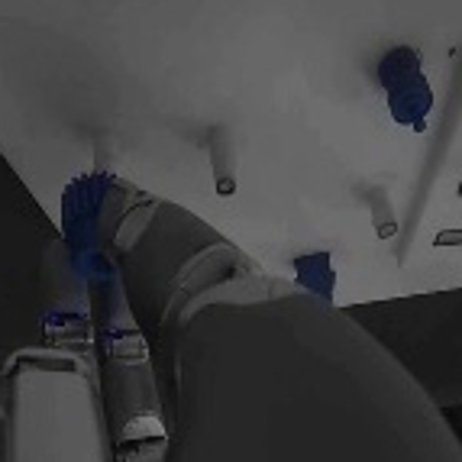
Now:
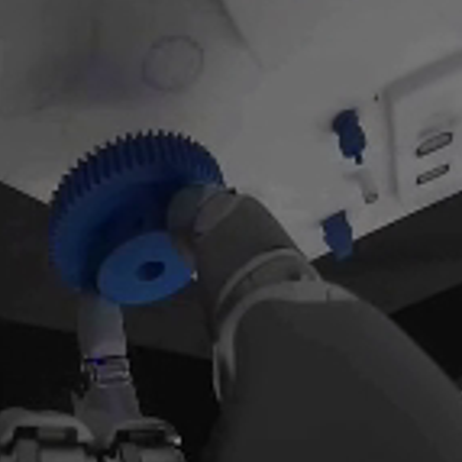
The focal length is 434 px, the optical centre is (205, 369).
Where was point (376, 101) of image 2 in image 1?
[451, 57]
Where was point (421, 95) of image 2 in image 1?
out of view
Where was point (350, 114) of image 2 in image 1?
[411, 56]
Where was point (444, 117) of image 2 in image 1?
out of view
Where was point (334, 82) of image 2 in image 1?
out of view
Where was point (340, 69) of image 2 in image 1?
out of view
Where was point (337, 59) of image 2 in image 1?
out of view
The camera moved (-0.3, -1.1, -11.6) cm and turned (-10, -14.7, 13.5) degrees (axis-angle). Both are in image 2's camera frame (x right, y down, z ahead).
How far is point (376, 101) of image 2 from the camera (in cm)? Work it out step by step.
Match in image 1: (451, 57)
Lens distortion: too large to triangulate
Depth by eye ≈ 19.4 cm
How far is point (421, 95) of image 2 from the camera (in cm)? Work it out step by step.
Match in image 1: out of view, so can't triangulate
Depth by eye ≈ 18.4 cm
